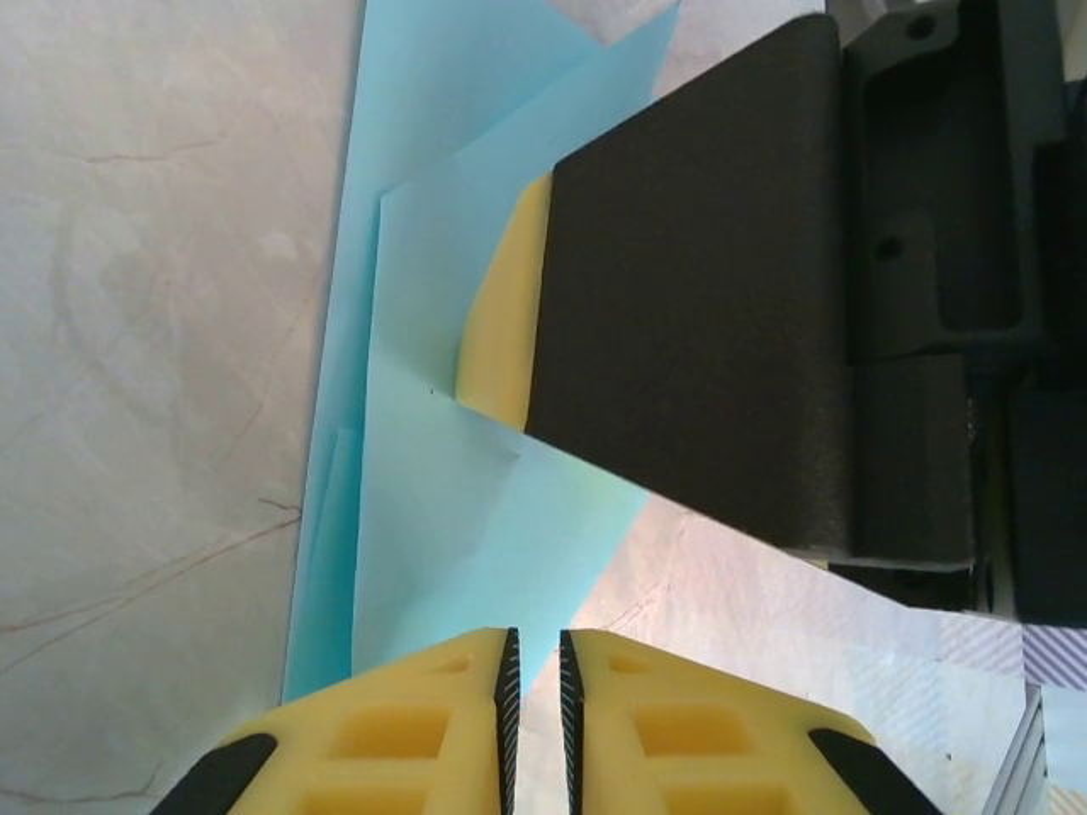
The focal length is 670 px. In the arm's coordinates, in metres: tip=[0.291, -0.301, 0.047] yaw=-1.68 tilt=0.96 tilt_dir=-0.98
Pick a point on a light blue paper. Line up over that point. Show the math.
Light blue paper: pixel (488, 527)
Where the gripper would land: (408, 630)
Error right in the image ≈ 0.017 m
Error up in the image ≈ 0.016 m
Image right, in the arm's axes = (cos(yaw), sin(yaw)) = (cos(-1.68), sin(-1.68)) = (-0.109, -0.994)
Image up, in the arm's axes = (-sin(yaw), cos(yaw)) = (0.994, -0.109)
Move = error right * image right + error up * image up = 0.017 * (-0.109, -0.994) + 0.016 * (0.994, -0.109) = (0.014, -0.019) m
New position = tip + move = (0.291, -0.301) + (0.014, -0.019) = (0.305, -0.320) m
Distance to move = sqrt(0.014^2 + (-0.019)^2) = 0.024 m
Lined up before moving (within 0.02 m)? 0.024 >= 0.02, so no
